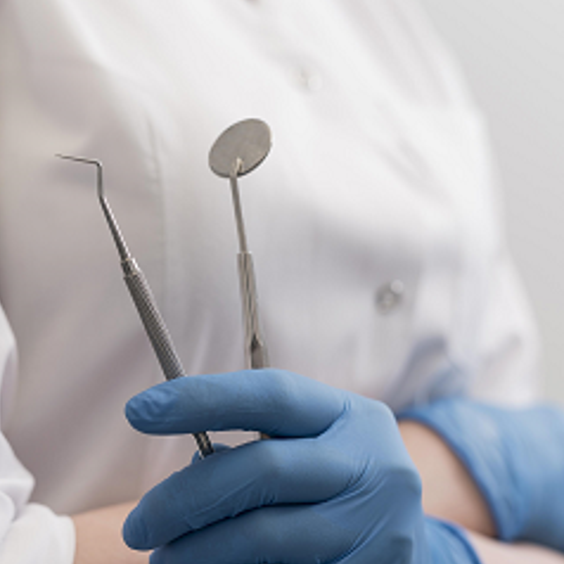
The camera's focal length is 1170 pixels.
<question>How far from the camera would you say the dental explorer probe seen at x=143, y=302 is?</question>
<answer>Looks like 11.9 in.</answer>
